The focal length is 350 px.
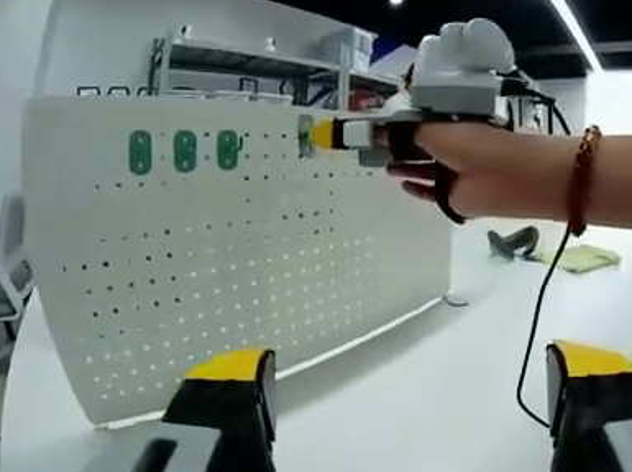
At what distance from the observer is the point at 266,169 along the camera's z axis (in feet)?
1.39

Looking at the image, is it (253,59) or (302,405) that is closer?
(302,405)

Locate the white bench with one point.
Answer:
[396,444]

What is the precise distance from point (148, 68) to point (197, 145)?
257.0 cm

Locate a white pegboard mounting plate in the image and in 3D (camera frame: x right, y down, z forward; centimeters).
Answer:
(232, 263), at (-10.3, 3.4, 41.6)

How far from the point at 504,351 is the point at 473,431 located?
0.645 ft

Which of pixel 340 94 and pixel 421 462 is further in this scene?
pixel 340 94

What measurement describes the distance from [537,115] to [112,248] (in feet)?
8.07

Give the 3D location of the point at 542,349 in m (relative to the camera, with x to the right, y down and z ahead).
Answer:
(0.348, 0.200, 0.453)

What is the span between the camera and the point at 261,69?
263.8cm

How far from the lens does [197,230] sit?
38.3 centimetres

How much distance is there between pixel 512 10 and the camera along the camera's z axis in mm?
3121

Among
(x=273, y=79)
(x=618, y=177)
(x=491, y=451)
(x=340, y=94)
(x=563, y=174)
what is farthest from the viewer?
(x=273, y=79)

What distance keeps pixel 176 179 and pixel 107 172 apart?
8.1 centimetres

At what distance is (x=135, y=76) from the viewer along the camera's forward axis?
7.353 ft

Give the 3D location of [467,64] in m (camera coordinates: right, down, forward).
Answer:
(0.103, -0.121, 0.207)

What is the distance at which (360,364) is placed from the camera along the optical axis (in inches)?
19.86

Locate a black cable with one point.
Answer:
[534, 328]

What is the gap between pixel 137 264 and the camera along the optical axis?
346mm

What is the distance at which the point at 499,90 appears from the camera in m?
0.21

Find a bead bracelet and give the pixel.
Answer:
(585, 181)

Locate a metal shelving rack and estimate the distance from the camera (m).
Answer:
(265, 66), 2.564 m
